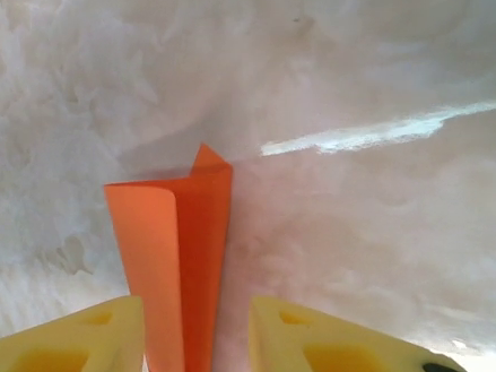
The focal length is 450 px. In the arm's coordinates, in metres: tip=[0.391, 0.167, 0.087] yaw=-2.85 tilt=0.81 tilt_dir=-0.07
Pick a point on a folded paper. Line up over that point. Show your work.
Folded paper: pixel (177, 234)
Spot straight below the gripper: (358, 221)
Error right in the picture ≈ -0.083 m
Error up in the picture ≈ -0.026 m
Picture right, in the arm's axes = (cos(yaw), sin(yaw)) = (cos(-2.85), sin(-2.85)) = (-0.958, -0.287)
Picture up, in the arm's axes = (-sin(yaw), cos(yaw)) = (0.287, -0.958)
Move = error right × picture right + error up × picture up = -0.083 × (-0.958, -0.287) + (-0.026) × (0.287, -0.958) = (0.072, 0.049) m
Goal = tip + move = (0.391, 0.167) + (0.072, 0.049) = (0.463, 0.216) m
Length of the move = √(0.072² + 0.049²) = 0.087 m
Already lined up (within 0.02 m)? 0.087 ≥ 0.02, so no
